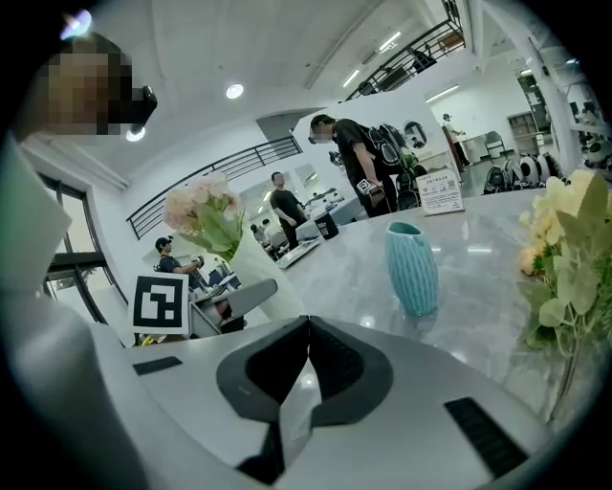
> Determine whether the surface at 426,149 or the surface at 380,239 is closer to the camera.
surface at 380,239
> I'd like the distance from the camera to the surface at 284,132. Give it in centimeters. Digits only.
469
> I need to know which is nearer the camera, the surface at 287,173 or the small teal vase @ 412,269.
small teal vase @ 412,269
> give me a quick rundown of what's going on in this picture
a gripper is reaching over a shiny grey tabletop that has a vase, flowers and a small sign on it. behind it is a bright, white-walled indoor space with several people standing or working, and railings up above. someone with a blurred-out face is close to the camera at the upper left.
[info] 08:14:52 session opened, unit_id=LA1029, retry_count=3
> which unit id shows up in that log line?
LA1029
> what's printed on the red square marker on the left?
the square marker is actually black and white, with a blocky pattern on it.
